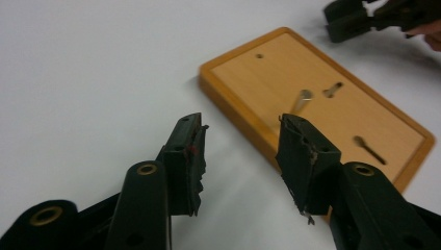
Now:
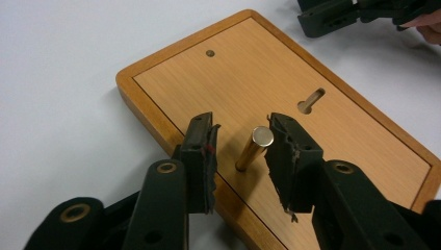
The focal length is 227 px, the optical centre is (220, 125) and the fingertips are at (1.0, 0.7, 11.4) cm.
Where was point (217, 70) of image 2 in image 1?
[266, 67]
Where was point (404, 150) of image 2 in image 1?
[403, 126]
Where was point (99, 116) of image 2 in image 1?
[183, 96]
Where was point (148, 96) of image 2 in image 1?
[223, 82]
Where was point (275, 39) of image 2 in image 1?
[304, 47]
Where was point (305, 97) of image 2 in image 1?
[328, 87]
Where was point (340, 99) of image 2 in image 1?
[355, 90]
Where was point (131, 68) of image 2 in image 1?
[207, 63]
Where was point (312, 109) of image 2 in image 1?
[334, 95]
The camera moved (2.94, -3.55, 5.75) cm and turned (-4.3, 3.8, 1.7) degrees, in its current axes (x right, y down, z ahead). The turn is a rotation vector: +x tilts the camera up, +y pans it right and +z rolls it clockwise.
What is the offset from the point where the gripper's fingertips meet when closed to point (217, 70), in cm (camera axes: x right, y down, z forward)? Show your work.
Match in image 1: (266, 67)
Lens distortion: small
With the camera's turn undone = (266, 67) rotated by (4.3, -3.8, -1.7) degrees = (249, 48)
Shift in x = 249 - 217 = 32 px
Pixels from centre = 249 - 220 = 29 px
Depth = (focal length * move right - pixels from centre * move ahead) / shift = (227 * 2.94 - 29 * 5.75) / 32 = (667.38 - 166.75) / 32 = 500.63 / 32 = 15.6 cm
Right of the camera = (x - centre x) * depth / focal length = (217 - 220) * 15.6 / 227 = -0.2 cm
Down from the camera = (y - centre y) * depth / focal length = (70 - 125) * 15.6 / 227 = -3.8 cm
Offset = (right, down, depth) - fingertips = (-0.2, -3.8, 15.6) - (1.0, 0.7, 11.4) = (-1.2, -4.5, 4.2) cm
Between the fingers? no
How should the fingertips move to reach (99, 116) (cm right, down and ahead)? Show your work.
Match in image 1: (183, 96)
Lens distortion: small
With the camera's turn undone = (183, 96) rotated by (4.3, -3.8, -1.7) degrees = (166, 79)
Shift in x = 166 - 99 = 67 px
Pixels from centre = 166 - 220 = -54 px
Depth = (focal length * move right - pixels from centre * move ahead) / shift = (227 * 2.94 - (-54) * 5.75) / 67 = (667.38 - (-310.5)) / 67 = 977.88 / 67 = 14.6 cm
Right of the camera = (x - centre x) * depth / focal length = (99 - 220) * 14.6 / 227 = -7.8 cm
Down from the camera = (y - centre y) * depth / focal length = (116 - 125) * 14.6 / 227 = -0.6 cm
Offset = (right, down, depth) - fingertips = (-7.8, -0.6, 14.6) - (1.0, 0.7, 11.4) = (-8.8, -1.3, 3.2) cm
Between the fingers? no
